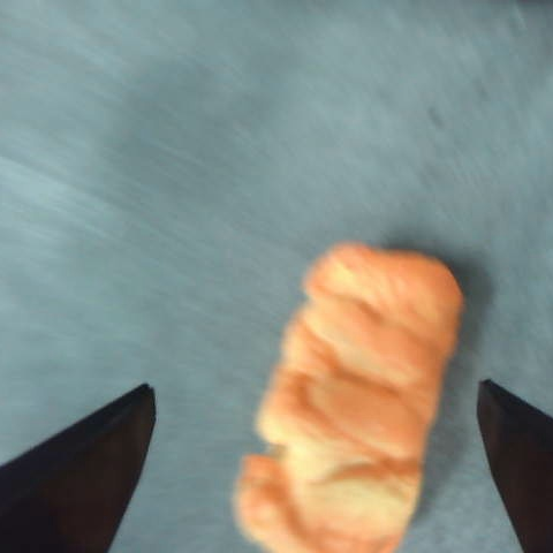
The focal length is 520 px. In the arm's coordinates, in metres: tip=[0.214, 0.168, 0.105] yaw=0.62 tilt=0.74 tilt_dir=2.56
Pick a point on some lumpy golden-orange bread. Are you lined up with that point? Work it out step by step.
Lumpy golden-orange bread: at (346, 417)
Spot straight below the gripper: (363, 410)
Error right in the image ≈ -0.006 m
Error up in the image ≈ -0.002 m
Image right, in the arm's axes = (cos(yaw), sin(yaw)) = (cos(0.62), sin(0.62)) = (0.814, 0.581)
Image up, in the arm's axes = (-sin(yaw), cos(yaw)) = (-0.581, 0.814)
Move = error right · image right + error up · image up = -0.006 · (0.814, 0.581) + (-0.002) · (-0.581, 0.814) = (-0.004, -0.005) m
Goal = tip + move = (0.214, 0.168) + (-0.004, -0.005) = (0.210, 0.163) m
Length of the move = √((-0.004)² + (-0.005)²) = 0.006 m
Lined up (within 0.02 m)? 0.006 < 0.02, so yes
